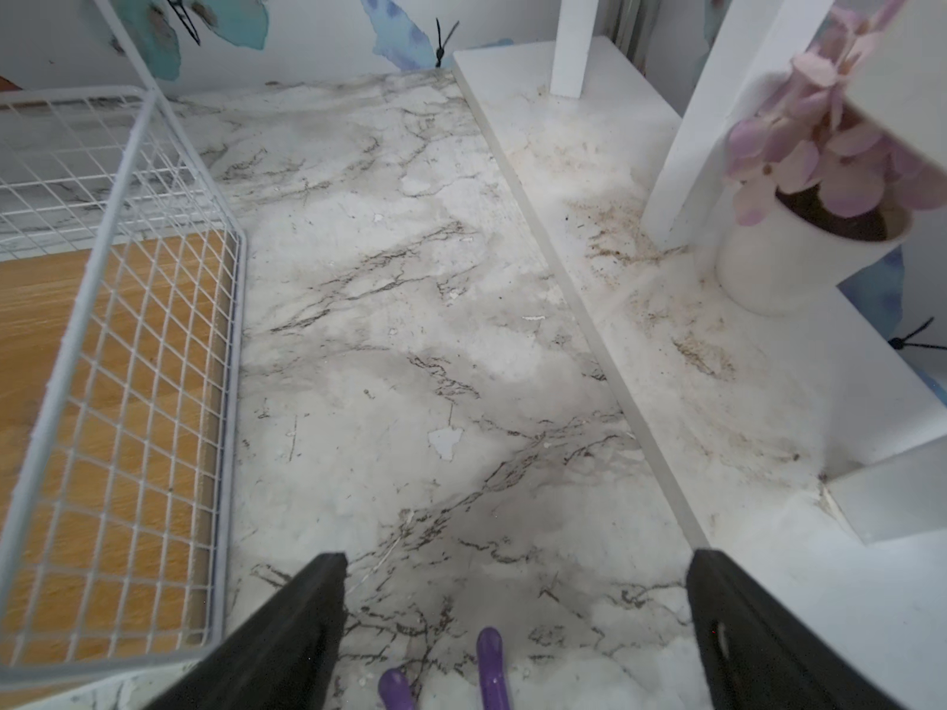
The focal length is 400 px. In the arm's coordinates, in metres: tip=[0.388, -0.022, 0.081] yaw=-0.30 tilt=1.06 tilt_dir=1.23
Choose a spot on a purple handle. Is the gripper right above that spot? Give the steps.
Purple handle: at (491, 649)
Spot straight below the gripper: (495, 602)
Gap right in the picture: about -0.002 m
Gap up in the picture: about -0.013 m
Picture right, in the arm's axes = (cos(yaw), sin(yaw)) = (cos(-0.30), sin(-0.30)) = (0.955, -0.296)
Picture up, in the arm's axes = (-sin(yaw), cos(yaw)) = (0.296, 0.955)
Move = gap right * picture right + gap up * picture up = -0.002 * (0.955, -0.296) + (-0.013) * (0.296, 0.955) = (-0.006, -0.012) m
Goal = tip + move = (0.388, -0.022) + (-0.006, -0.012) = (0.382, -0.034) m
Distance to move = sqrt((-0.006)^2 + (-0.012)^2) = 0.013 m
Lined up (within 0.02 m)? 0.013 < 0.02, so yes
